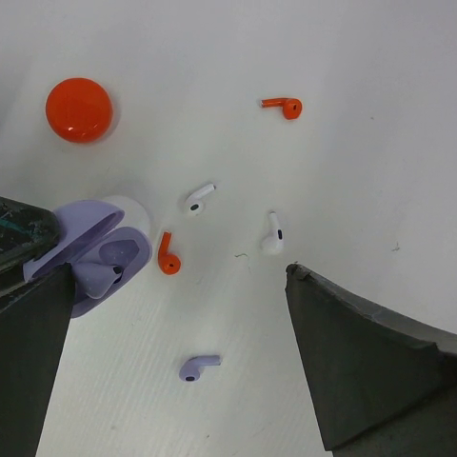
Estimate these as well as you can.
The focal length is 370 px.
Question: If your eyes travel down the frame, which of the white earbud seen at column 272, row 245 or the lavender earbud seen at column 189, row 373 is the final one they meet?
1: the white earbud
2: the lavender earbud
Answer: 2

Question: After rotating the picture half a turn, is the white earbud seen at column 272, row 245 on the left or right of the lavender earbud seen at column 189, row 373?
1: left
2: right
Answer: 1

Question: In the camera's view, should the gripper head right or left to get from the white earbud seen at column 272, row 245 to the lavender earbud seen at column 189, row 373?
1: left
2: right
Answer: 1

